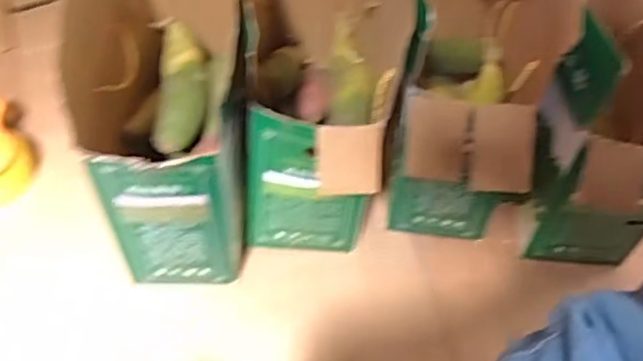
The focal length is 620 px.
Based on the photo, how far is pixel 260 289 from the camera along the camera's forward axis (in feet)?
2.694

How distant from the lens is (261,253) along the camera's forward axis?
0.829 meters

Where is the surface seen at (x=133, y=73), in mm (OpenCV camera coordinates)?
(-237, -136, 770)

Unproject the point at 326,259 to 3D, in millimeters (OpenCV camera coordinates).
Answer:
(7, 102, 825)

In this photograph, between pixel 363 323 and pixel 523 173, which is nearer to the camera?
pixel 523 173

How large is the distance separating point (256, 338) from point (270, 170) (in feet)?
0.778

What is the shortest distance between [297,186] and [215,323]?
243mm

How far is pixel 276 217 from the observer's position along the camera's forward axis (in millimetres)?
776

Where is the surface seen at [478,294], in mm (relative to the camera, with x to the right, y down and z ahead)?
(211, 152, 842)

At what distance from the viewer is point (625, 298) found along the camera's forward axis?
0.431 m

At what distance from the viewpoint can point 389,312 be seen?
2.682 feet

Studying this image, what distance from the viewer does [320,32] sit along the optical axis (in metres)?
0.995

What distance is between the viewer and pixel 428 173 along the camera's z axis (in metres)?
0.668

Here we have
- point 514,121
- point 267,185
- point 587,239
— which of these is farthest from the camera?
point 587,239

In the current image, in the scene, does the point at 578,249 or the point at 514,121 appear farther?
the point at 578,249

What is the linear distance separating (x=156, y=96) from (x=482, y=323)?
1.722 feet

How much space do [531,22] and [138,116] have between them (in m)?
0.515

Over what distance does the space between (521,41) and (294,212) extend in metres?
0.371

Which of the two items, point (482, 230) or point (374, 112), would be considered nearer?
point (374, 112)

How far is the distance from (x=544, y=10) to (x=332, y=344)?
0.488 metres

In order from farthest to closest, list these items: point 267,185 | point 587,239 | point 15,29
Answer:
point 15,29, point 587,239, point 267,185

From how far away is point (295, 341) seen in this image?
80.1 centimetres

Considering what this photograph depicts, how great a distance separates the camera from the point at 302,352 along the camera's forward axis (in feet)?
2.614
